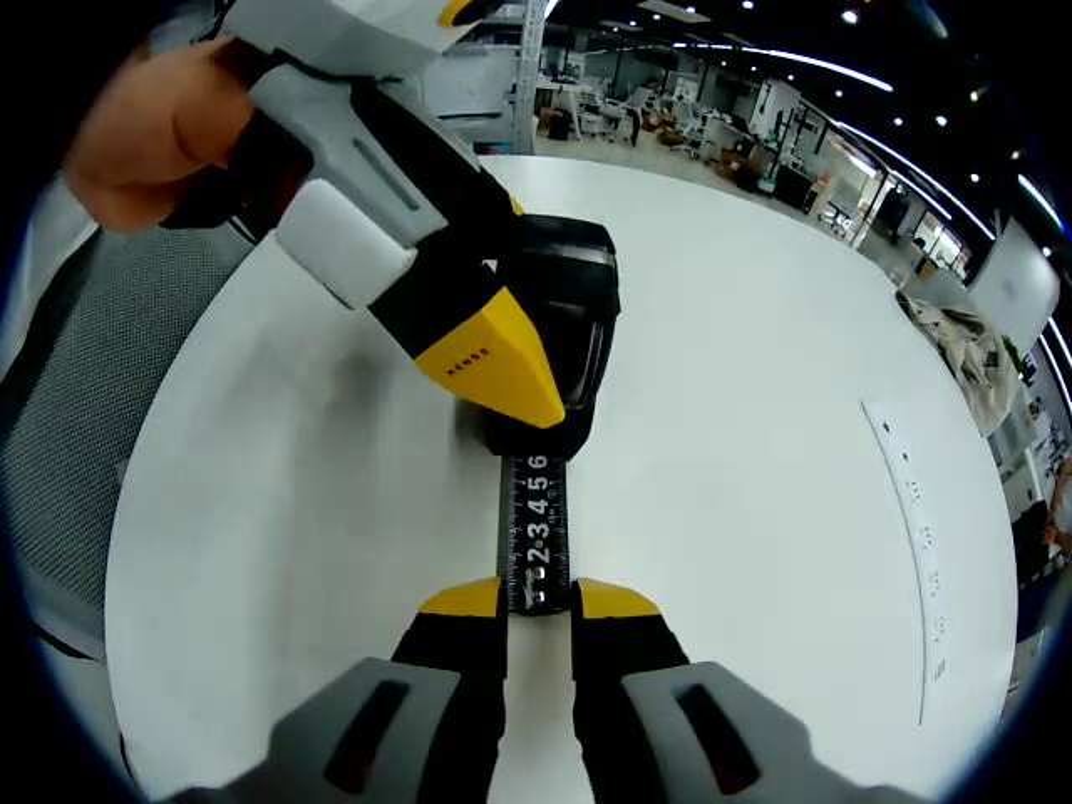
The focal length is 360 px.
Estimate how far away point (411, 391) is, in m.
0.174
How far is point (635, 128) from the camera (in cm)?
310.4
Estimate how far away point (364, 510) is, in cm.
13.7
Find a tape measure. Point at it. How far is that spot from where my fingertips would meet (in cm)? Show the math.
Where the fingertips would meet: at (553, 576), depth ≈ 12.5 cm
Tape measure: at (533, 481), depth ≈ 14.0 cm
Ahead = object depth - fingertip depth = 14.0 - 12.5 = 1.5 cm
Right of the fingertips ≈ -0.8 cm
Down from the fingertips ≈ -3.5 cm
Distance = √(ahead² + right² + down²) = √(1.5² + (-0.8)² + (-3.5)²) = 3.9 cm
